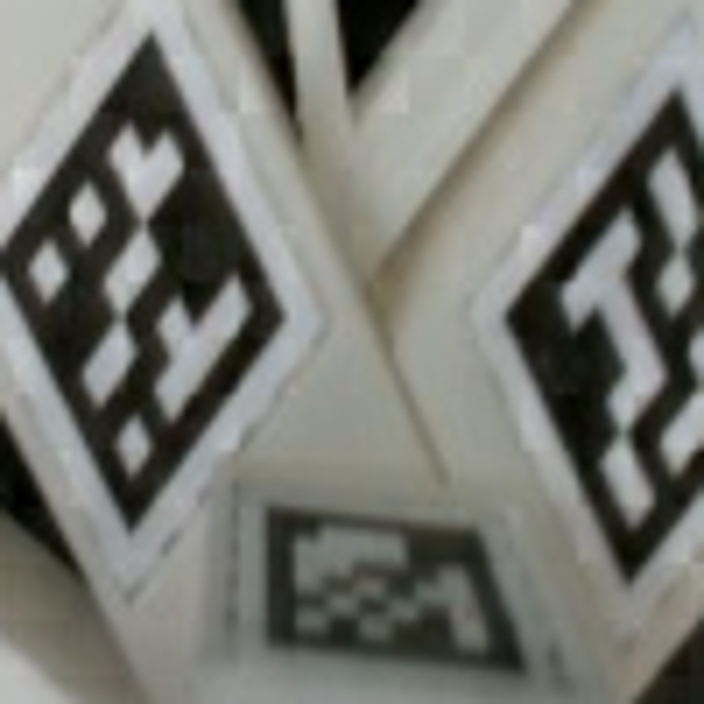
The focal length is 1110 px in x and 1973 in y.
Estimate, in the real 3D scene, the distance from the surface at (327, 489) to the surface at (679, 172). Use cm.
Answer:
Roughly 3.6 cm.
Report the point-to-point distance between the surface at (503, 658) and the surface at (45, 686). Use cm.
Answer:
Roughly 11.4 cm.
depth of the surface at (334, 130)
Use cm.
Answer:
Roughly 11.0 cm.
In terms of distance from the camera, does the surface at (172, 73) exceed the surface at (45, 686)? (yes/no)
Answer:
No.
From where this photo was taken, how far away is the surface at (686, 172), in cm?
Answer:
Roughly 10.5 cm.
Checking: how far is the surface at (327, 489) from my camera right now, in cm?
Answer:
Roughly 10.4 cm.
Which one is farther, camera-wise: the surface at (679, 172) or the surface at (503, 658)?
Answer:
The surface at (679, 172).
need distance the surface at (334, 130) to the surface at (686, 172)
Use cm.
Answer:
Roughly 3.3 cm.
